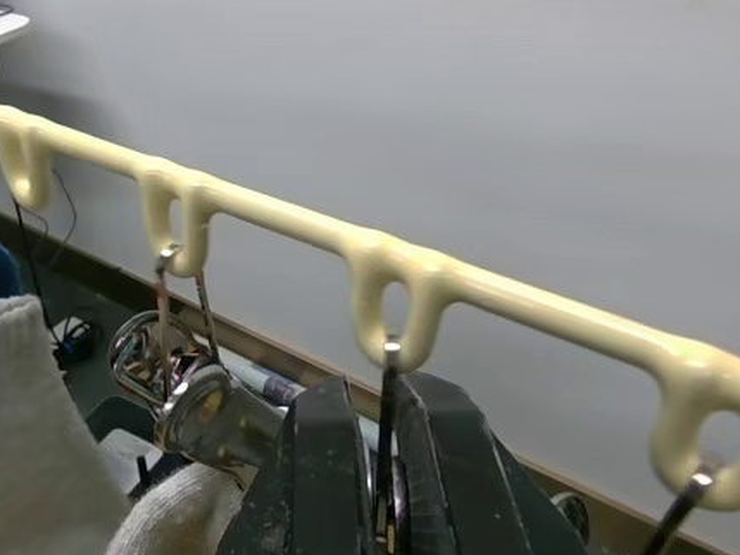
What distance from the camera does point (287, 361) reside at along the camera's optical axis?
3.993ft

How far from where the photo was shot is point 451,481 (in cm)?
7.1

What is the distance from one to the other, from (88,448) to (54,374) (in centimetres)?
4.2

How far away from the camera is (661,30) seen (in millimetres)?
689

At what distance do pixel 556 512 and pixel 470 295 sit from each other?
40 mm

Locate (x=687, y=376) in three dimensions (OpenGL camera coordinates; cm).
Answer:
(4.3, -1.4, -9.4)

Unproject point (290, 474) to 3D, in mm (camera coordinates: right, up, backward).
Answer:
(-9, -22, -73)

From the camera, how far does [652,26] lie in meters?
0.69

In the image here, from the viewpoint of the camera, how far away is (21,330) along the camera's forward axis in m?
0.19

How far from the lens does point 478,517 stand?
67 millimetres

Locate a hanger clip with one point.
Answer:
(388,490)

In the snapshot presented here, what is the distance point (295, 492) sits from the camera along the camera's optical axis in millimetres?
70

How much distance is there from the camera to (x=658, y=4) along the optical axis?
68.1cm
